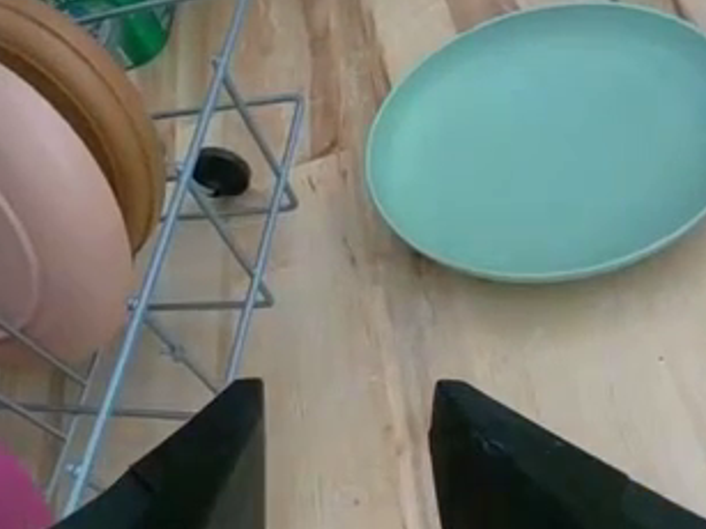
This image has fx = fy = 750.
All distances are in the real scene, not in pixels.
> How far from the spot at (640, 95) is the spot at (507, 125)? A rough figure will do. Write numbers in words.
Seven centimetres.
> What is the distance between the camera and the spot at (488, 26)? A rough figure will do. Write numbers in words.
Fifty centimetres.
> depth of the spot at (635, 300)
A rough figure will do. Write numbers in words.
Thirty-nine centimetres.
